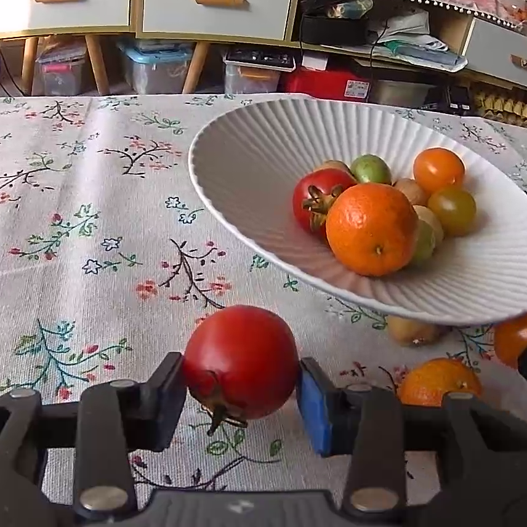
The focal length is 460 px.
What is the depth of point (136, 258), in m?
0.23
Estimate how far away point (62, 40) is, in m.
1.04
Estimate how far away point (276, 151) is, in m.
0.28
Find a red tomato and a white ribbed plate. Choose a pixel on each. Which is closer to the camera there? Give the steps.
Red tomato: at (242, 356), depth ≈ 13.1 cm
White ribbed plate: at (249, 159), depth ≈ 25.8 cm
Comparison: 13.1 < 25.8
Closer to the camera: red tomato
